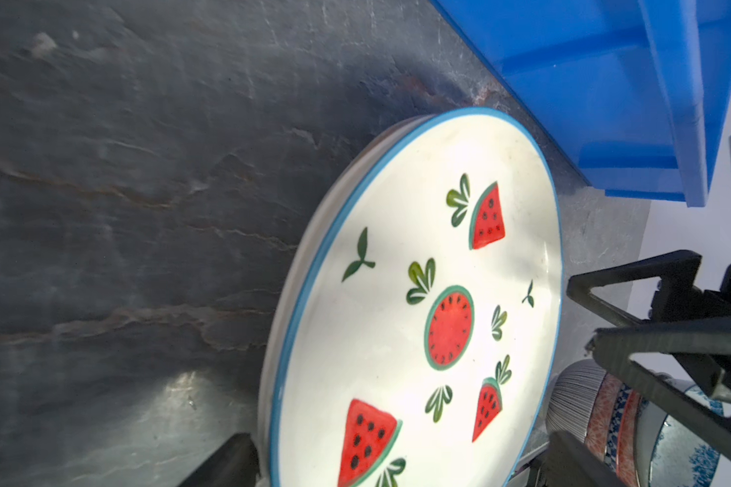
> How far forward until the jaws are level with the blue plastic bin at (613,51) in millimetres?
116mm
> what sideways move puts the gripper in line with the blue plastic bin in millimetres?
Right by 103mm
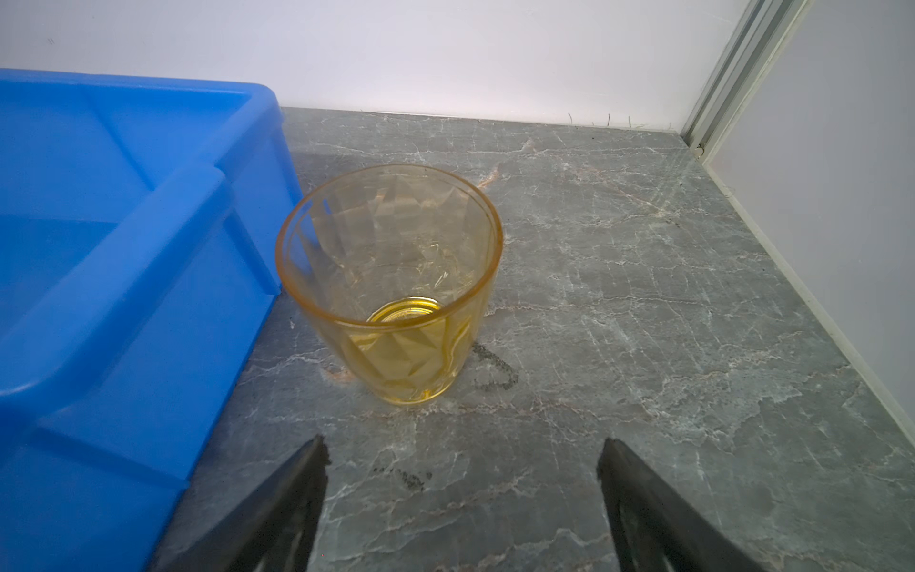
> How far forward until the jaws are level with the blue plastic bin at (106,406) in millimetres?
12mm
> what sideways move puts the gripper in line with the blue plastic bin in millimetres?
Left by 110mm
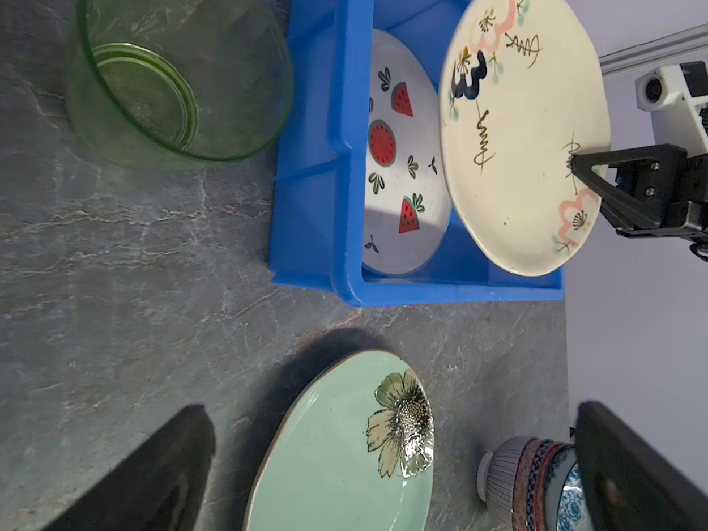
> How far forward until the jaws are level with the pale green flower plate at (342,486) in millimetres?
115mm
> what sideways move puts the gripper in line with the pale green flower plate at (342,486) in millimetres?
Left by 32mm
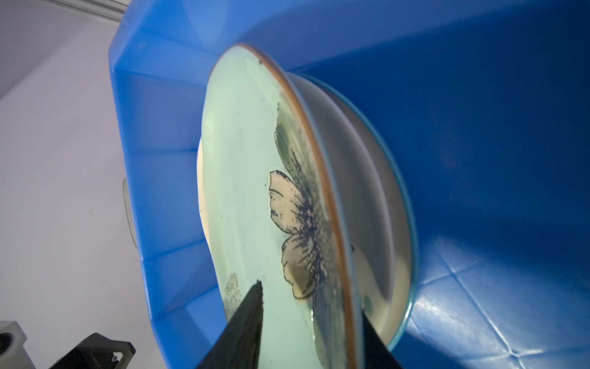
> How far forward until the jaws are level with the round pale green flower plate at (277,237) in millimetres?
20mm
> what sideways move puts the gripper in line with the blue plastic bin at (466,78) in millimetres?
Right by 74mm
